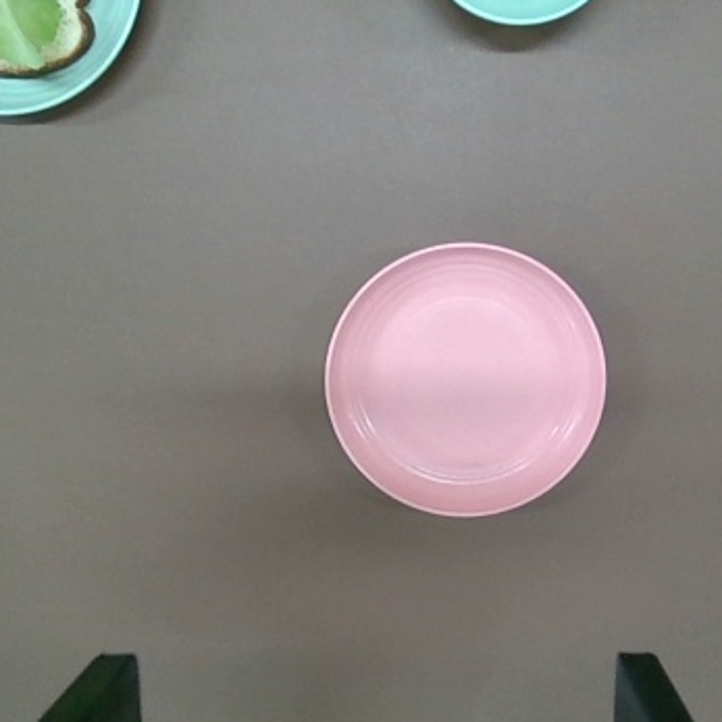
How wide should I open the fingers to get around the pink plate? Reply in plain English.
It measures about 0.196 meters.

What's the z-distance of the pink plate from the camera? Reply in plain English.
0.584 meters or so.

